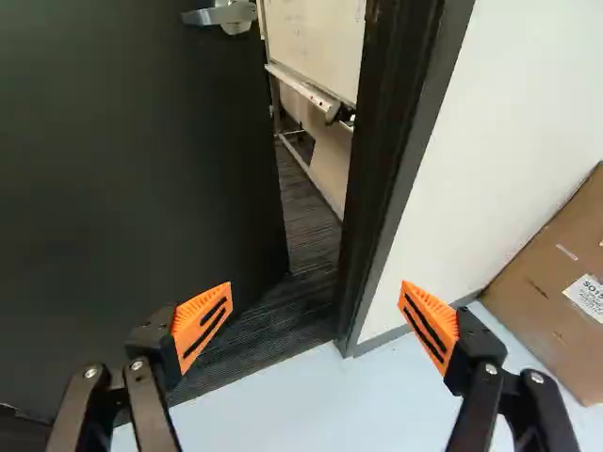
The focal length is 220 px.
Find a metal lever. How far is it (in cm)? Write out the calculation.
Location: (221, 15)
Endpoints: (182, 17), (256, 17)
Size in the image = 256 - 182 = 74 px
Actual size ≈ 14.3 cm
Distance from the camera = focal length · actual size / size in the image = 220 · 14.3 / 74 = 42.5 cm
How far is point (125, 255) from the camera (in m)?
0.547
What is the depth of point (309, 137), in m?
2.249
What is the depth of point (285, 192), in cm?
171.1
